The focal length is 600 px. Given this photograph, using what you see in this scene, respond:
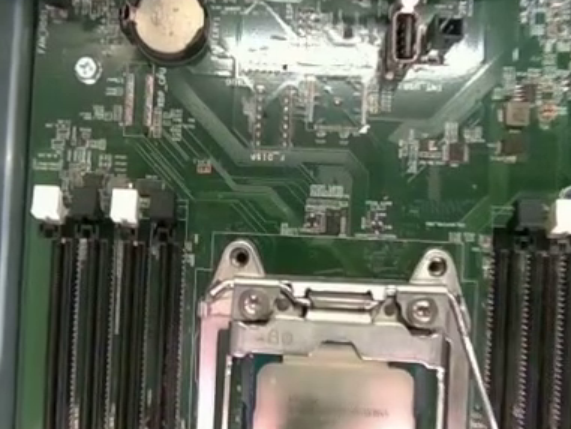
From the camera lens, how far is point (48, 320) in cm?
16.5

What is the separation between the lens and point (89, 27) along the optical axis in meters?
0.17

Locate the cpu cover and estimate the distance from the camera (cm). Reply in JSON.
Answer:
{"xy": [233, 398], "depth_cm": 16.2}

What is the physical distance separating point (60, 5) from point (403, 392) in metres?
0.15

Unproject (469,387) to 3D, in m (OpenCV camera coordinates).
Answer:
(0.051, 0.048, 0.165)

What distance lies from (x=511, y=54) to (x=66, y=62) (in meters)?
0.13

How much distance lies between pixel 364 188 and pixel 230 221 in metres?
0.04

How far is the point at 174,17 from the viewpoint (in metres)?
0.17

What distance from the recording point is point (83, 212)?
0.497ft

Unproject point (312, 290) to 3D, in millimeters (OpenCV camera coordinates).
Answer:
(7, 21, 163)

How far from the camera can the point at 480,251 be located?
0.556ft

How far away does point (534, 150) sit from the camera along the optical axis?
0.17 metres

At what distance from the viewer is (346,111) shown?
0.565ft

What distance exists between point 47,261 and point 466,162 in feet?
0.40

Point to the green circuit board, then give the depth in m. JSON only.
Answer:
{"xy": [291, 159], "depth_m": 0.171}

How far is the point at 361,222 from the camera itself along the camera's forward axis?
17.0 centimetres
